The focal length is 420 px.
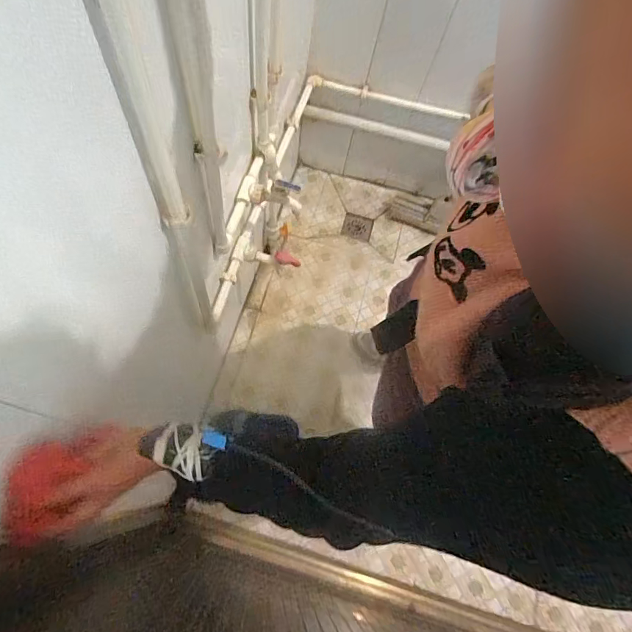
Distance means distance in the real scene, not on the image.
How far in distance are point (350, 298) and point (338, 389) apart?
1.081ft

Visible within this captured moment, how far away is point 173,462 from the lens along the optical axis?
1.215ft

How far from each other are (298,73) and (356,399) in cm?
98.8

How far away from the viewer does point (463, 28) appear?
3.818 feet

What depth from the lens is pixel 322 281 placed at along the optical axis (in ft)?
4.89

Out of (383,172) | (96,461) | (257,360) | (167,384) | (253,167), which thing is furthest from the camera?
(383,172)

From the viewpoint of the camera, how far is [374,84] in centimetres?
127.8

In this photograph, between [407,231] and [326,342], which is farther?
[407,231]

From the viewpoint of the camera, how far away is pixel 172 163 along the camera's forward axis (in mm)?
500

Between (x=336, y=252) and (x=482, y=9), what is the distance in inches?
30.25

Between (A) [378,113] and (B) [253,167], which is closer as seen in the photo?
(B) [253,167]

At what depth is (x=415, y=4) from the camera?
105.0cm

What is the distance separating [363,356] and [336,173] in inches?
29.78

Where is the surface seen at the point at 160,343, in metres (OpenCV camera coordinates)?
(-0.463, 0.084, 1.215)

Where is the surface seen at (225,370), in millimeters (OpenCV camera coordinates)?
(-279, 167, 1267)

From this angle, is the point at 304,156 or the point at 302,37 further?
the point at 304,156

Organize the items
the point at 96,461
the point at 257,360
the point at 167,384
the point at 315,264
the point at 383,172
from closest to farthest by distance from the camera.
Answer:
the point at 96,461, the point at 167,384, the point at 257,360, the point at 315,264, the point at 383,172

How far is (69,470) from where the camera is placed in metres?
0.40

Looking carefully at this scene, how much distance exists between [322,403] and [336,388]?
2.58 inches

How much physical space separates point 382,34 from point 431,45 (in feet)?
0.52

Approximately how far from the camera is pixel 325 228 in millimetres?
1587

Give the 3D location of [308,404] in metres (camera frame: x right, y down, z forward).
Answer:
(-0.026, 0.269, 1.272)

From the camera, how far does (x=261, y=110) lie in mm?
842
